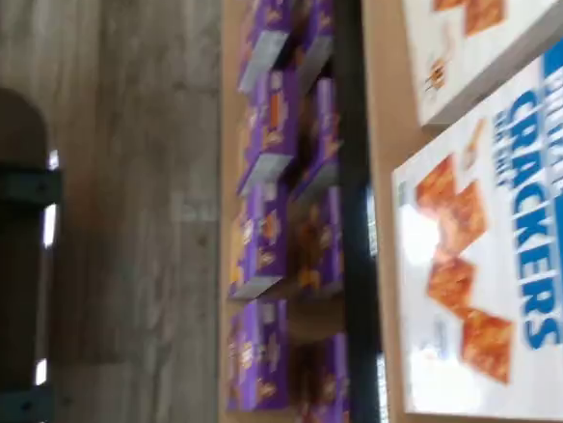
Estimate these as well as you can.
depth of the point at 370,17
0.397 m
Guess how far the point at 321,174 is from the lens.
0.915 m
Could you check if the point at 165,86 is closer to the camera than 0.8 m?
no
